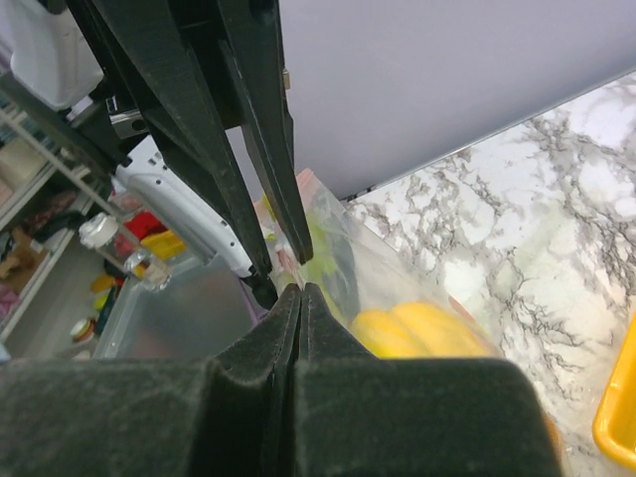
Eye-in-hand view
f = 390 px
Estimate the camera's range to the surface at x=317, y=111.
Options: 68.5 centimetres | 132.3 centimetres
68.5 centimetres
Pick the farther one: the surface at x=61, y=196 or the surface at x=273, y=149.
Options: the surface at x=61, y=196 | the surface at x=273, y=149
the surface at x=61, y=196
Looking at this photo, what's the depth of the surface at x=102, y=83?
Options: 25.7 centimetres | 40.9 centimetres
40.9 centimetres
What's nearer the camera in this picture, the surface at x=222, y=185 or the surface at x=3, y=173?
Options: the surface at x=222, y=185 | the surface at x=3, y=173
the surface at x=222, y=185
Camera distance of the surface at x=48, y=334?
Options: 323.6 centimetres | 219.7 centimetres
219.7 centimetres
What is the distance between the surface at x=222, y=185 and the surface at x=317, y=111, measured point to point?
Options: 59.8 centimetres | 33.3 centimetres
59.8 centimetres
